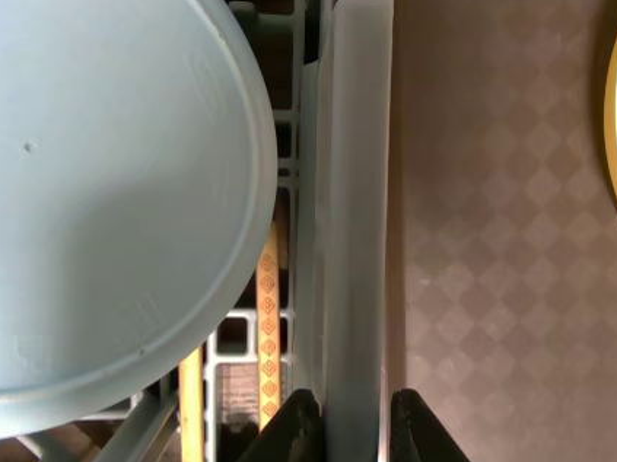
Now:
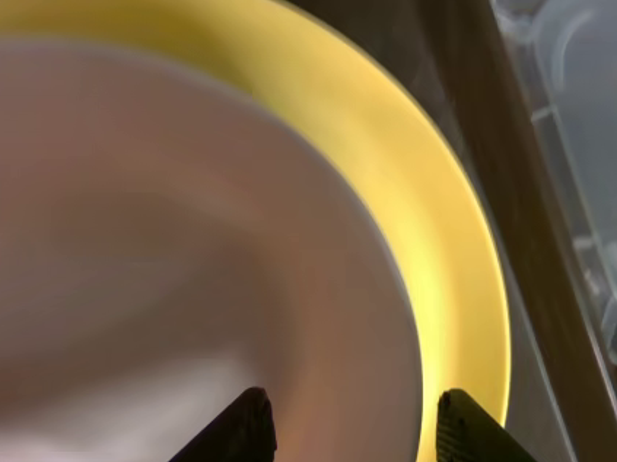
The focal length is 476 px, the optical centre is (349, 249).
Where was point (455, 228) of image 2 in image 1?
out of view
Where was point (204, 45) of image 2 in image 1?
out of view
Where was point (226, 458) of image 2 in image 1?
on the gripper
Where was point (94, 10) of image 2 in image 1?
out of view
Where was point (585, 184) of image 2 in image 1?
out of view
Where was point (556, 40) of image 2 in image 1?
out of view
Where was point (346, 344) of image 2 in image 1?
out of view
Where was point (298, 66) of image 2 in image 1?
out of view
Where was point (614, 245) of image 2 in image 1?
out of view
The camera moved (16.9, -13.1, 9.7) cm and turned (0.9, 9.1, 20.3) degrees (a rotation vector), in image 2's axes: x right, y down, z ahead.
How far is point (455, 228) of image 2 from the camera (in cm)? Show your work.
In image 1: out of view, so can't triangulate
Estimated depth ≈ 12.6 cm
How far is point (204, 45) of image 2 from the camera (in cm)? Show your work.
In image 1: out of view, so can't triangulate
Estimated depth ≈ 11.3 cm
